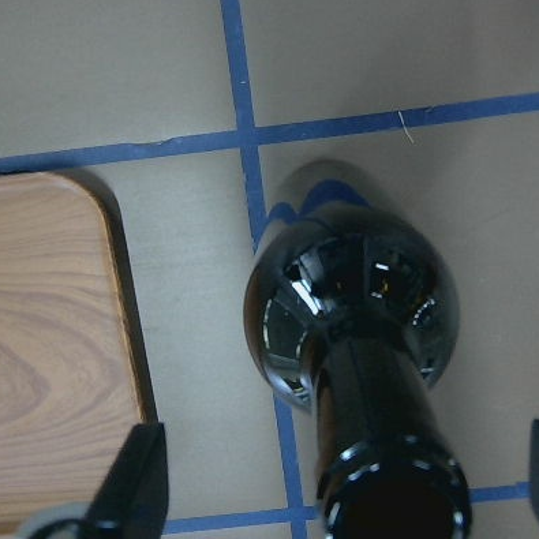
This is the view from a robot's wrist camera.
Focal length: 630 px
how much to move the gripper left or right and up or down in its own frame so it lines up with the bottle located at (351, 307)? Right: 0.4 cm and up: 2.7 cm.
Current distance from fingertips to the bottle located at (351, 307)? 4.0 cm.
